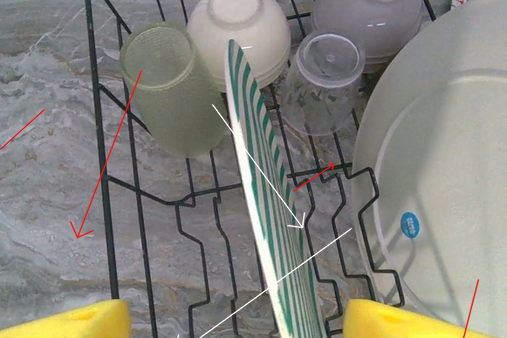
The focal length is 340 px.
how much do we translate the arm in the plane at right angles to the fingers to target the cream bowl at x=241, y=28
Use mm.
Right by 4mm, then up by 71mm.

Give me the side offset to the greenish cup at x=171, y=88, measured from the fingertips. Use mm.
Left by 48mm.

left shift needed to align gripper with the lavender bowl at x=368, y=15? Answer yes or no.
No.

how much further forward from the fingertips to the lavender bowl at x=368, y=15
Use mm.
About 280mm.

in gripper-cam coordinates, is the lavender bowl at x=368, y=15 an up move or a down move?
Up.

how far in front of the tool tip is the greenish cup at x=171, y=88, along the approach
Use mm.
About 188mm.

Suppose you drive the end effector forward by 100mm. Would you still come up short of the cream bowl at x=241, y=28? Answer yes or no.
Yes.

